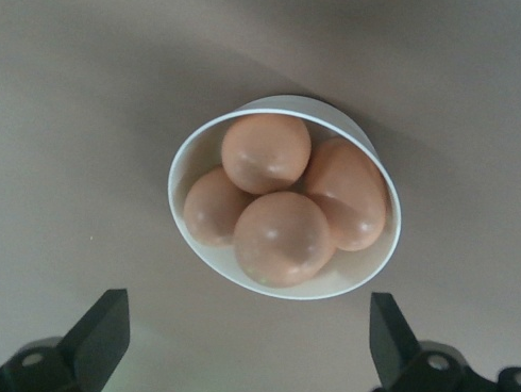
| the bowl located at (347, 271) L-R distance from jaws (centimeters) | right by 4.9 |
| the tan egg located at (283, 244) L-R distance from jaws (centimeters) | right by 1.2 |
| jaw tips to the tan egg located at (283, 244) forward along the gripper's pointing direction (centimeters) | 1.5 |
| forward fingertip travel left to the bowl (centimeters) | 6.4 |
